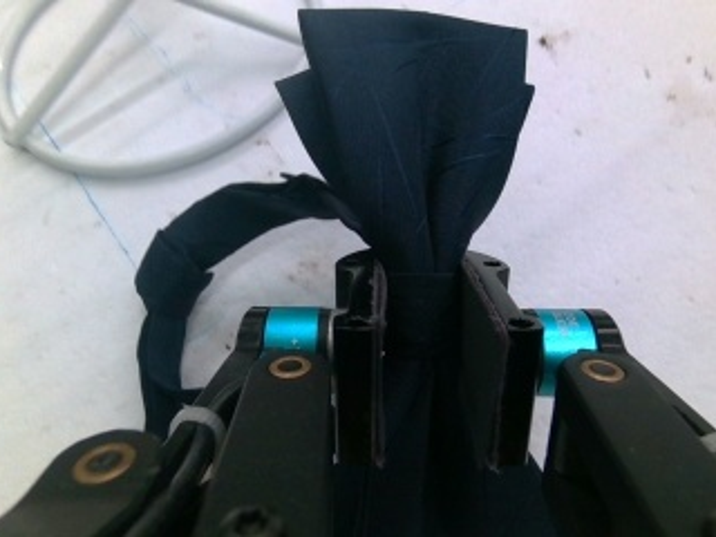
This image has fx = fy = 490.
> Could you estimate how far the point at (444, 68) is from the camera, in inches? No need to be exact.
~3 in
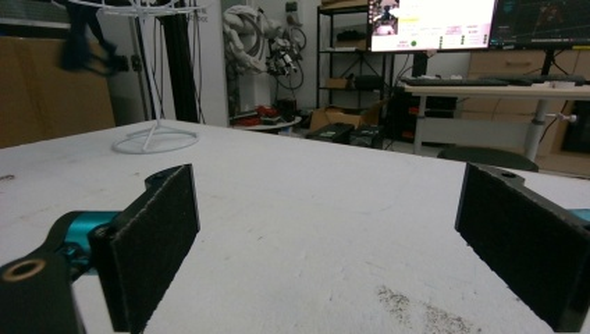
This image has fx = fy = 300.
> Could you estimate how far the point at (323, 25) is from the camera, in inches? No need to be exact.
~127 in
